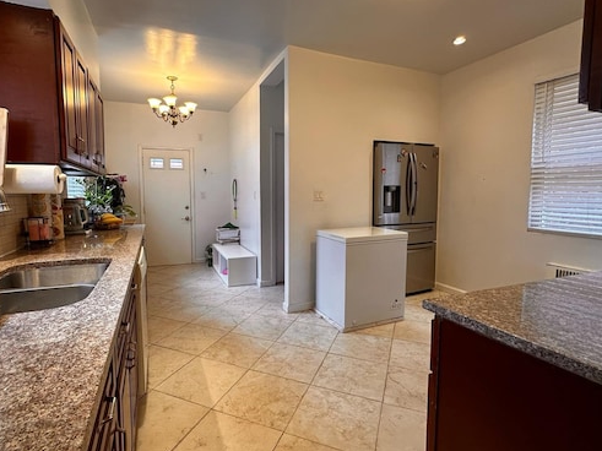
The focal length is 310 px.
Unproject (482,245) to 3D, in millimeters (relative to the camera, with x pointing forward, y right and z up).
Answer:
(3562, 1974, -219)

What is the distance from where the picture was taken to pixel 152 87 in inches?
160

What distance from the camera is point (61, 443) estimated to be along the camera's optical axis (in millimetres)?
439

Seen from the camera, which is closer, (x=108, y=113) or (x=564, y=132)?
(x=564, y=132)

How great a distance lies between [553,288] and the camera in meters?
1.16

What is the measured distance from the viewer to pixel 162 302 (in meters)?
3.52

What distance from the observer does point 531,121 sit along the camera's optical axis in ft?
10.1

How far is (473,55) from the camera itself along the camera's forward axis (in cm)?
338

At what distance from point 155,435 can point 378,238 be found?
2.19m

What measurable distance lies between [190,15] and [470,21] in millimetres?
2347

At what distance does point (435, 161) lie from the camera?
3.89m

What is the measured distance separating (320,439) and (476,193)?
10.1ft

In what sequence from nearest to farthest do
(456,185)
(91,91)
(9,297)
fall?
(9,297) → (91,91) → (456,185)

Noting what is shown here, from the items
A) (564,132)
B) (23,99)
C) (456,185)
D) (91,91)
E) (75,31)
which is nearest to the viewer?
(23,99)

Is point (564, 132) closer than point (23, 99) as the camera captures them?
No

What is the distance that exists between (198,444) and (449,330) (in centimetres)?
139

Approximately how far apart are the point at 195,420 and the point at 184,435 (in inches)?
4.3

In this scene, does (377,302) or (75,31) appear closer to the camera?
(75,31)

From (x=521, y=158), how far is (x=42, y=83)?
3.86m

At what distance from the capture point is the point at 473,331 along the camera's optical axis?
89cm

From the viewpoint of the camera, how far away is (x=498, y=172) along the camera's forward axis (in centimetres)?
336

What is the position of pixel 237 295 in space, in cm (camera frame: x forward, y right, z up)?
(380, -81, -87)

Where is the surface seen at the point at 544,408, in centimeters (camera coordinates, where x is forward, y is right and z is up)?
(76, 56, -42)
